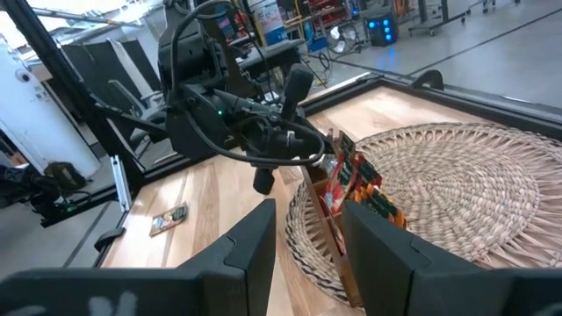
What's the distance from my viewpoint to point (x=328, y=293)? It's roughly 11.9 in from the lens.
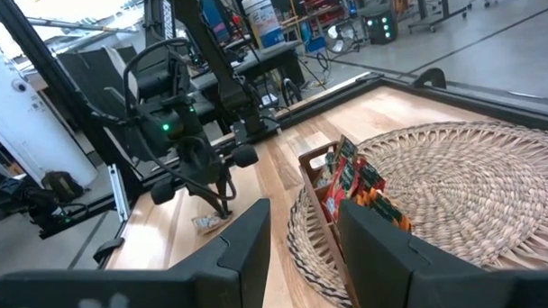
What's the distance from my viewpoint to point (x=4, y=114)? It's roughly 132.5 in from the lens.
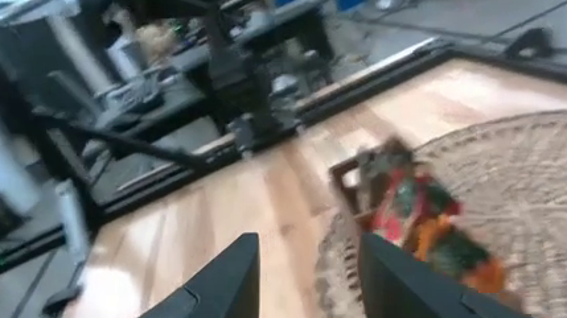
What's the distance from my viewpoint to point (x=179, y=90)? It's roughly 49.5 in from the lens.
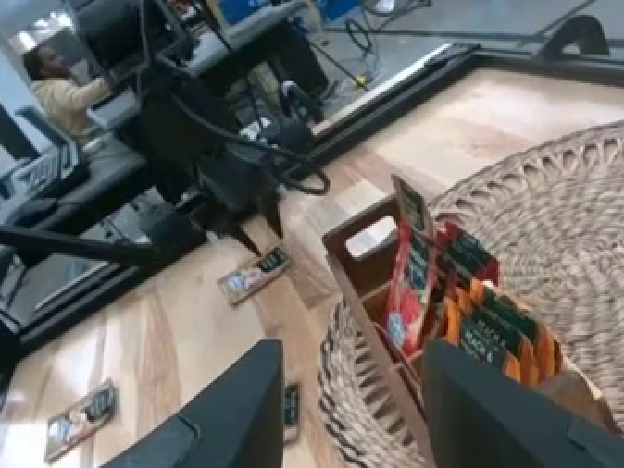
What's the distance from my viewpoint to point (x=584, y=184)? It's roughly 18.2 in from the lens.
